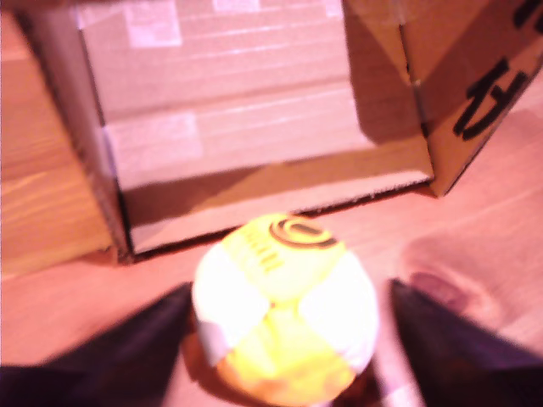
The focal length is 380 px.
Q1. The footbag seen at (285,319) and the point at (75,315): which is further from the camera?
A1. the point at (75,315)

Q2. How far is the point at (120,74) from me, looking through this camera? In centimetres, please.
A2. It's roughly 14.3 centimetres from the lens.

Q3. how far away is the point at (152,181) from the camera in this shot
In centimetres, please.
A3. I'd say 14.9 centimetres.

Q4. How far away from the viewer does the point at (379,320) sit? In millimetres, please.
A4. I'd estimate 146 millimetres.

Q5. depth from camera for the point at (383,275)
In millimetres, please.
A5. Around 156 millimetres.

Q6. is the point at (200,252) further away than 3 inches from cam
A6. yes

